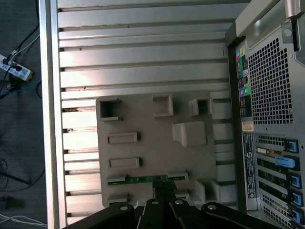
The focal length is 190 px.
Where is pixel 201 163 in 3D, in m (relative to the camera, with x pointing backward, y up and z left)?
(-0.355, -0.087, -0.094)

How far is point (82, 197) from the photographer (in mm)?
356

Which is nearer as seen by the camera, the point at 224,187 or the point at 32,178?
the point at 224,187

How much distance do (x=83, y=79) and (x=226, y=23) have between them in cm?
30.3

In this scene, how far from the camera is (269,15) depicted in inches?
9.75

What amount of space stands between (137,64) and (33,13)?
1275 mm

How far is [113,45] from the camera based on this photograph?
36.9 centimetres

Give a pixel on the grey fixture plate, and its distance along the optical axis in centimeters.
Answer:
(142, 119), 35.6 centimeters

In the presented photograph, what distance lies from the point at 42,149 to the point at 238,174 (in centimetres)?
119.7

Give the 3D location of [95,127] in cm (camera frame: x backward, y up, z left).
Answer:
(-36.3, -2.0, 10.8)

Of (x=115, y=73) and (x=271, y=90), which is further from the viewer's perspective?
(x=115, y=73)

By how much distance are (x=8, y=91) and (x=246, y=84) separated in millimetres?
1336

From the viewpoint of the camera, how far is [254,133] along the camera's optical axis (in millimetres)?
314

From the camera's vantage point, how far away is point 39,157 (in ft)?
3.877

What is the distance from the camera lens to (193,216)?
0.312 ft

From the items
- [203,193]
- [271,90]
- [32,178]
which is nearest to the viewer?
[271,90]

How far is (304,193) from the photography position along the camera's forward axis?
210 mm

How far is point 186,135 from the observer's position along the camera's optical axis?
21.8 cm
